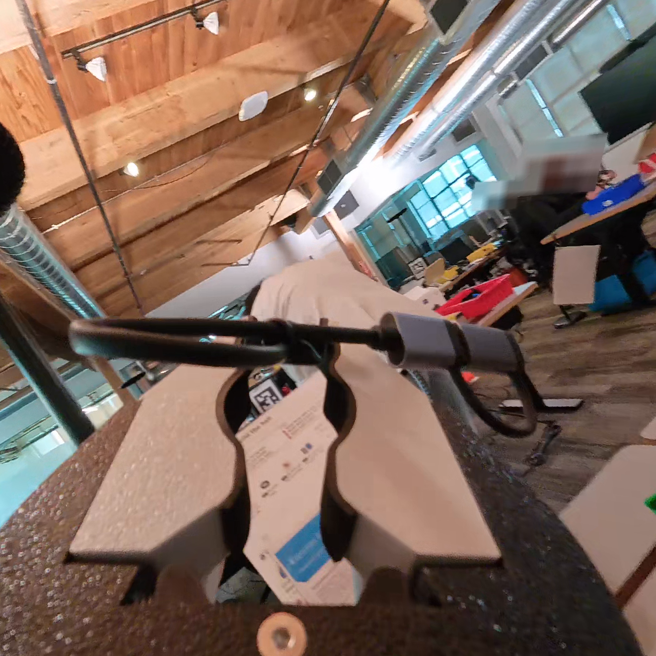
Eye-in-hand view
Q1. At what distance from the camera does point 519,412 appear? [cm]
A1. Roughly 274.3 cm from the viewpoint.

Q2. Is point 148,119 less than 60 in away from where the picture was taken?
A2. no

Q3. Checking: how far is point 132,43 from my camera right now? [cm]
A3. Approximately 274.8 cm.

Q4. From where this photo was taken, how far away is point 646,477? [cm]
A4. I'd estimate 75.4 cm.

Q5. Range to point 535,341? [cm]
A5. 378.4 cm.

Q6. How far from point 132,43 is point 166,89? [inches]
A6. Approximately 18.8 in.

